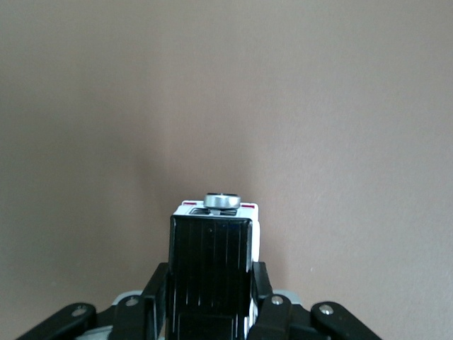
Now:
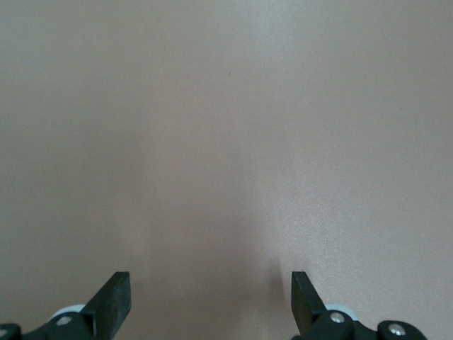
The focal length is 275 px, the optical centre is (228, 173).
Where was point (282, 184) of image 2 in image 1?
out of view
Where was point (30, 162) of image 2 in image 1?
out of view
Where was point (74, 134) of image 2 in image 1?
out of view
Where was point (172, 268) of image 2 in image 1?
out of view
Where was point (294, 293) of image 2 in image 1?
on the gripper
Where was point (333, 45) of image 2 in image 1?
out of view
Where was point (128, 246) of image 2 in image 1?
out of view
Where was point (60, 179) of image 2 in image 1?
out of view
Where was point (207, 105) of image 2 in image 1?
out of view
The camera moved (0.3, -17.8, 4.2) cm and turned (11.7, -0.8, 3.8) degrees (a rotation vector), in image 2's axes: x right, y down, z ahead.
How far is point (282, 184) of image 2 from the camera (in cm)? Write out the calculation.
Same point in image 1: out of view, so can't triangulate
Depth by eye: about 19.7 cm
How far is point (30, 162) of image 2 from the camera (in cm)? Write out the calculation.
Same point in image 1: out of view, so can't triangulate
Depth by eye: about 21.9 cm
